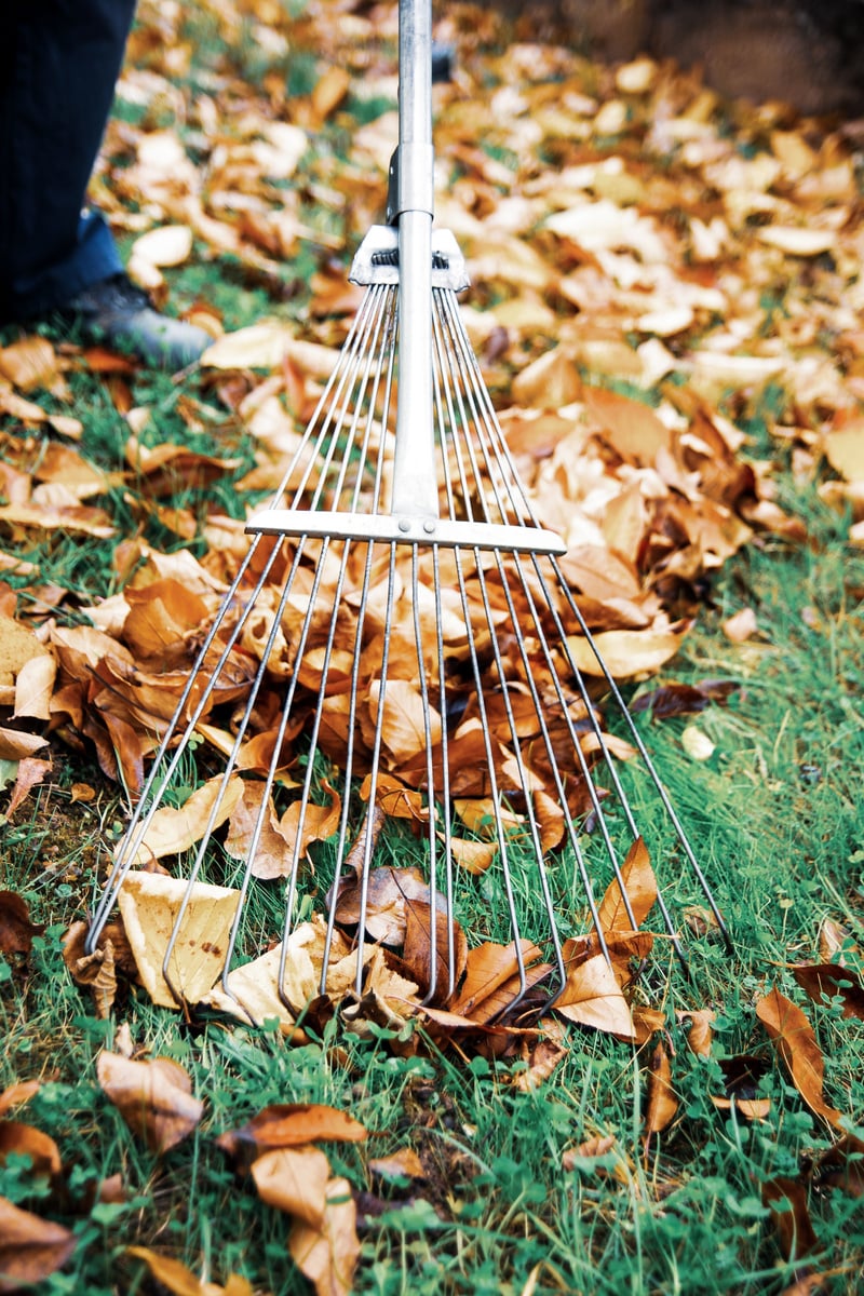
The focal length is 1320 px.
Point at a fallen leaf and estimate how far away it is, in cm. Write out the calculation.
Pixel: (293, 1128)
Endpoints: (219, 1135), (363, 1125)
Size in pixels = sqrt((363 - 219)**2 + (1135 - 1125)**2) = 144 px
True size ~ 7.5 cm
Depth = focal length * true size / size in pixels = 1320 * 7.5 / 144 = 68.8 cm
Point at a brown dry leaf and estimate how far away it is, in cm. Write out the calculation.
Pixel: (298, 979)
Endpoints: (213, 1007), (369, 948)
Size in pixels = sqrt((369 - 213)**2 + (1007 - 948)**2) = 167 px
True size ~ 9.9 cm
Depth = focal length * true size / size in pixels = 1320 * 9.9 / 167 = 78.3 cm
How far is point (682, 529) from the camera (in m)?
1.141
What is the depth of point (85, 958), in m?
0.755
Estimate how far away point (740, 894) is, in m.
0.873
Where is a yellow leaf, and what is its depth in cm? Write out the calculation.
Pixel: (192, 939)
Endpoints: (158, 874), (197, 1002)
Size in pixels = sqrt((197 - 158)**2 + (1002 - 874)**2) = 134 px
True size ~ 7.9 cm
Depth = focal length * true size / size in pixels = 1320 * 7.9 / 134 = 77.8 cm
